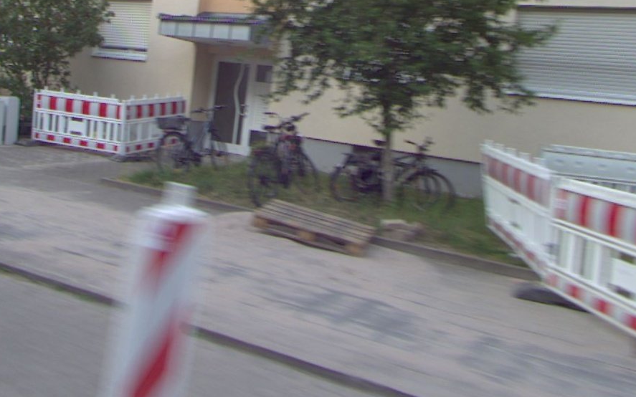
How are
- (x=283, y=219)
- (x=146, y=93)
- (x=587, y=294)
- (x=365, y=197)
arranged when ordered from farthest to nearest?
(x=146, y=93) > (x=365, y=197) > (x=283, y=219) > (x=587, y=294)

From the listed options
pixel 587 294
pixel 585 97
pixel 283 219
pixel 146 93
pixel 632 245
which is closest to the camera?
pixel 632 245

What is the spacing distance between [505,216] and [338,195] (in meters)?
2.33

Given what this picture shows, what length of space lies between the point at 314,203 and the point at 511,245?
2.54m

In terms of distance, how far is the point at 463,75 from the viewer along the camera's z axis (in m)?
8.56

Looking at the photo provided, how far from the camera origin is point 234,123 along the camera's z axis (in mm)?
15014

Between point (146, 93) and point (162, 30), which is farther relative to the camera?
point (146, 93)

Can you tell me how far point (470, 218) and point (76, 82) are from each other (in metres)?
10.9

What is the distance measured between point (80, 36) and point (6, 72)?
225 centimetres

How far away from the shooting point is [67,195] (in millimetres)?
8776

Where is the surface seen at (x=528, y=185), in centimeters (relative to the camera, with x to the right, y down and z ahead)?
(205, -14, 733)

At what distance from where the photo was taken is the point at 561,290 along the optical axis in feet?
21.5

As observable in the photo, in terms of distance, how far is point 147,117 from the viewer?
43.4ft

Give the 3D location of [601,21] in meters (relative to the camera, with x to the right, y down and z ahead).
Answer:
(4.27, -2.61, 11.15)

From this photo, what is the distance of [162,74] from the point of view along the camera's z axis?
1511 cm

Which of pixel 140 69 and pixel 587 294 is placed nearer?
pixel 587 294

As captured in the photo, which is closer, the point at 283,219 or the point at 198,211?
the point at 283,219

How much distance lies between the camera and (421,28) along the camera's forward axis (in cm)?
839

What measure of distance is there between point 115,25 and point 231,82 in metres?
3.07

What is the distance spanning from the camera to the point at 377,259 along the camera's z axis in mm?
7532

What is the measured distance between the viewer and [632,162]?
10424 mm

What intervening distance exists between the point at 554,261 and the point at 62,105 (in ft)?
31.8

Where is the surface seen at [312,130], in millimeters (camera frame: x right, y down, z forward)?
(-114, -1247, 13415)
